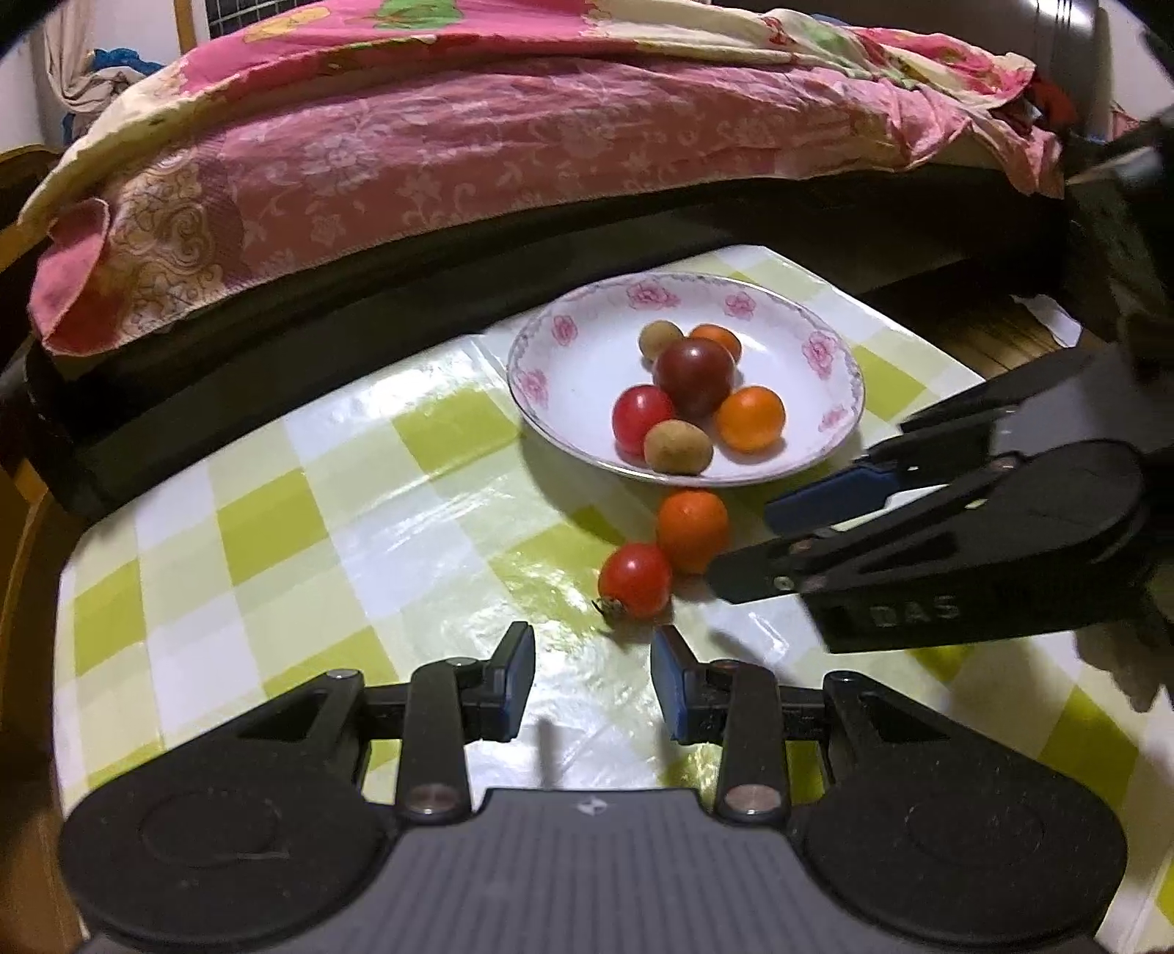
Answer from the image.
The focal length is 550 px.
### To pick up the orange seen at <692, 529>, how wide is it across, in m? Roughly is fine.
about 0.03 m

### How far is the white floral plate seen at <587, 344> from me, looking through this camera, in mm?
about 313 mm

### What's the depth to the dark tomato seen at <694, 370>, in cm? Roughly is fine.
about 25 cm

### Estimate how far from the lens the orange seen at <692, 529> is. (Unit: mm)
about 207 mm

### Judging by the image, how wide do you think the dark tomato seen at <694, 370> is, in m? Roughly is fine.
about 0.04 m

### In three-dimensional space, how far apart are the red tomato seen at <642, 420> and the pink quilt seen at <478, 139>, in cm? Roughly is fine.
about 21 cm

